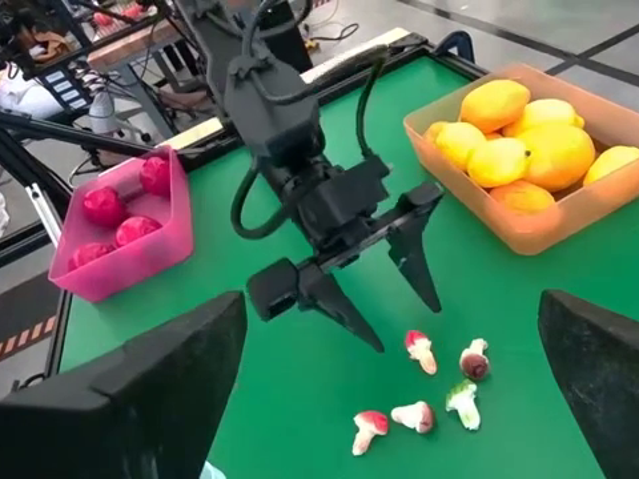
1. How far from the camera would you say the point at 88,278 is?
approx. 61.6 cm
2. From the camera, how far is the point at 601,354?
approx. 7.9 cm
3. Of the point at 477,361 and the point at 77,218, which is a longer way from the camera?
the point at 77,218
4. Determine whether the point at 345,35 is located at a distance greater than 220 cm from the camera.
yes
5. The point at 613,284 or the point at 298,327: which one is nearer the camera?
the point at 613,284
